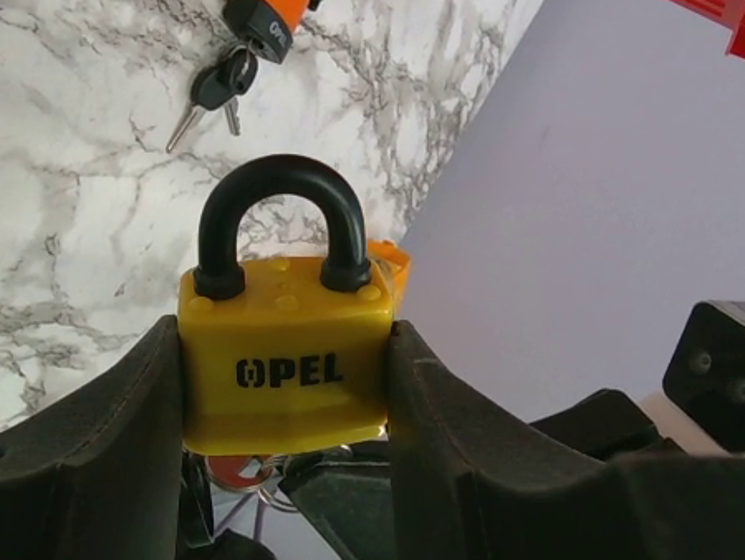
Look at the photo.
| width of the yellow OPEL padlock in scene (cm) | 4.3 |
| camera depth of the black shackle @ column 269, row 176 (cm) | 12.4 |
| length (the yellow OPEL padlock) (cm) | 6.2 |
| the yellow OPEL padlock depth (from camera) (cm) | 12.9 |
| distance camera to the thin silver key blade @ column 194, row 113 (cm) | 35.4 |
